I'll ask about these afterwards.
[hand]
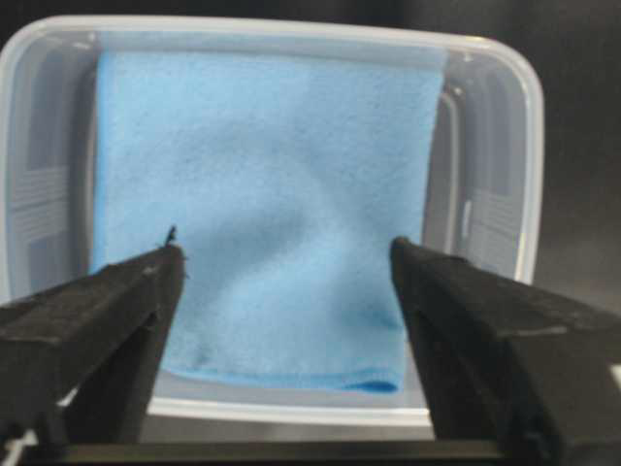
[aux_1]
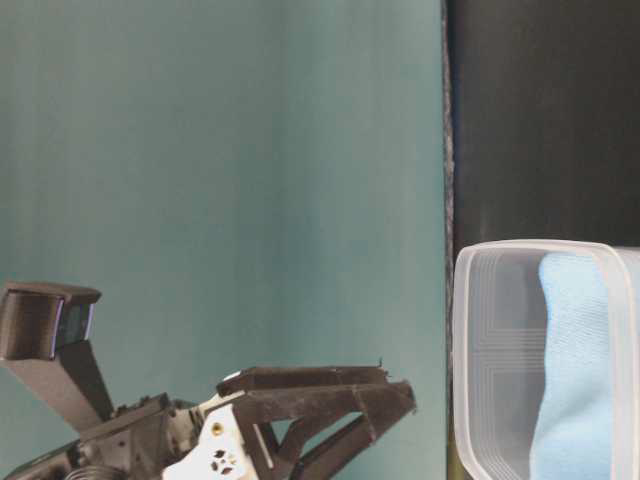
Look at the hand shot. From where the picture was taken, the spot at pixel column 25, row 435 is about 8.5 centimeters away.
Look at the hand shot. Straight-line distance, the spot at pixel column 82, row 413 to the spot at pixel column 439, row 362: 7.6 centimeters.
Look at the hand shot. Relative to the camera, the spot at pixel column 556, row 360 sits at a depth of 9.1 centimeters.
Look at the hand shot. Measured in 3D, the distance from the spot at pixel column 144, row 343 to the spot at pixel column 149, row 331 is 0.3 centimeters.
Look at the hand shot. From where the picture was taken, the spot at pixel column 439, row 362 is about 13.6 centimeters away.
